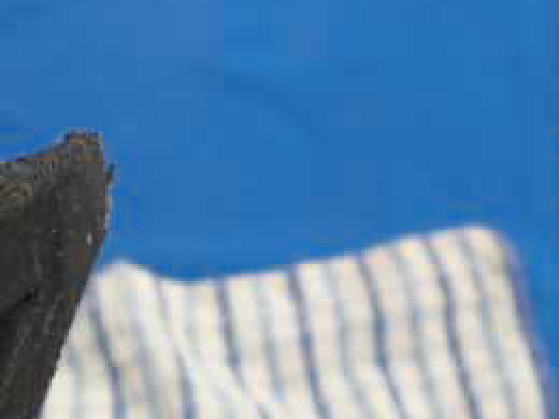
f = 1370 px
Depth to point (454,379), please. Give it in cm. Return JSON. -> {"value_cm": 50.0}
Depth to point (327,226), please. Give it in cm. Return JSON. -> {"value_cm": 53.7}
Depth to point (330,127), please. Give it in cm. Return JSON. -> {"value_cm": 56.2}
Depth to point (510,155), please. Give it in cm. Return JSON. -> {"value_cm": 55.3}
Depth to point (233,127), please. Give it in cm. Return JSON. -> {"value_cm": 56.2}
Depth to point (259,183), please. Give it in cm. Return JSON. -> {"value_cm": 54.8}
